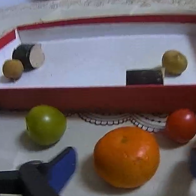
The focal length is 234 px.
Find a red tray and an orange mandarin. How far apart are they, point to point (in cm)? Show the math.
Red tray: pixel (93, 97), depth: about 20.2 cm
Orange mandarin: pixel (126, 157), depth: about 13.9 cm
Difference in the image plane: about 4.7 cm
Depth difference = 20.2 - 13.9 = 6.3 cm
Distance = sqrt(difference in the image plane^2 + depth difference^2) = sqrt(4.7^2 + 6.3^2) = 7.9 cm
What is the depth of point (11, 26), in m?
0.505
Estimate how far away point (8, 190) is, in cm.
8.0
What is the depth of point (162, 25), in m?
0.351
